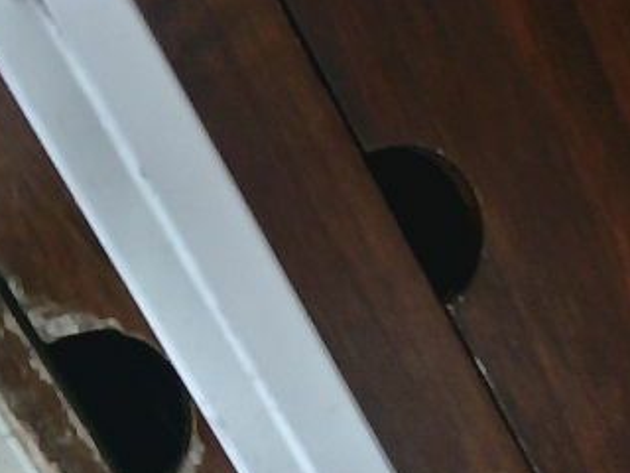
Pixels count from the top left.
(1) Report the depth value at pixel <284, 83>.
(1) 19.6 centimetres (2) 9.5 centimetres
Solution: 1
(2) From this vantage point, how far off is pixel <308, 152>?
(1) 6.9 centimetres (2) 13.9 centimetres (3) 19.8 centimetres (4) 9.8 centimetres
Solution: 3
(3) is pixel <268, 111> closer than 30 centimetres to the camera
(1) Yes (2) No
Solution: 1
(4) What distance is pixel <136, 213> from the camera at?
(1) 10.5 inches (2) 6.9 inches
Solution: 2
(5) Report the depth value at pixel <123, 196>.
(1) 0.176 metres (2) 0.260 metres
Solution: 1
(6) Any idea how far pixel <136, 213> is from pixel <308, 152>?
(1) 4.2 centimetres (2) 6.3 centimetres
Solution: 1
